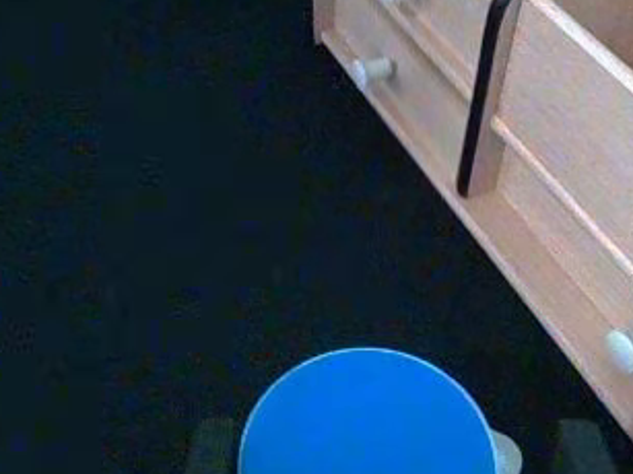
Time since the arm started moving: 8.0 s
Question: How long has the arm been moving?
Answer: The arm has been moving for 8.0 s.

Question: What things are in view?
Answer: Blue round object, wooden unit with pale knobs, dark surface, gripper tips

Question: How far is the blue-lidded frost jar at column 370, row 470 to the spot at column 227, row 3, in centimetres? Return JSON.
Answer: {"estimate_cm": 25.8}

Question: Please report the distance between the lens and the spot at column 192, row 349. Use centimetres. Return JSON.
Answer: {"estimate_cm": 25.4}

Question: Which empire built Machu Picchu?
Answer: The Inca Empire

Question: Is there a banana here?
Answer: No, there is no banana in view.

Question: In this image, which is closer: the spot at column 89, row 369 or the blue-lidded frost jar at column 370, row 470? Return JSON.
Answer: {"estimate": "blue-lidded frost jar at column 370, row 470"}

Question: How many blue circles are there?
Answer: There is one blue circle.

